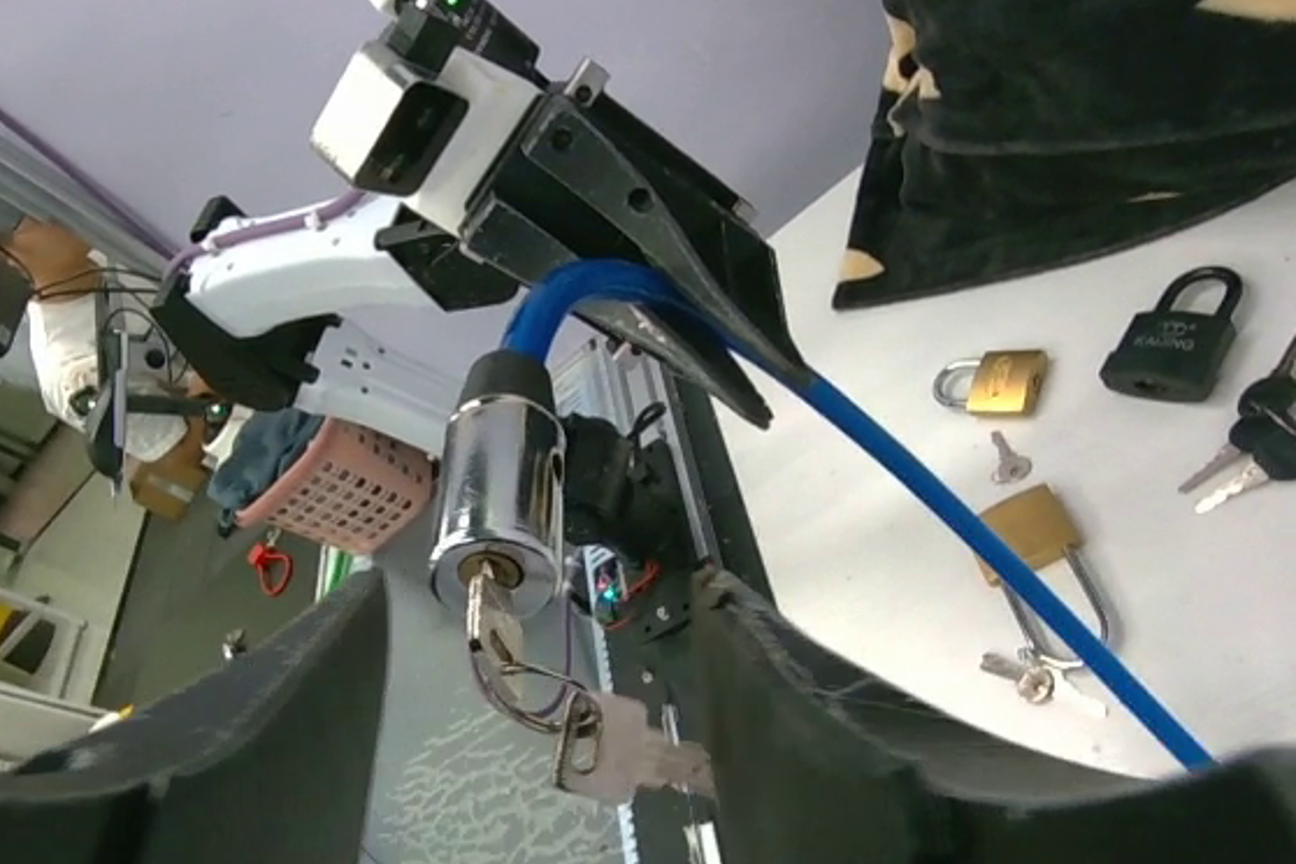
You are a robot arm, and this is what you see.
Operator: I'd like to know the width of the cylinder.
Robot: 2.3 centimetres
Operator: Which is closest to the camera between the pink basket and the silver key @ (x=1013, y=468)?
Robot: the silver key
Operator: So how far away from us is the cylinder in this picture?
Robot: 15.6 centimetres
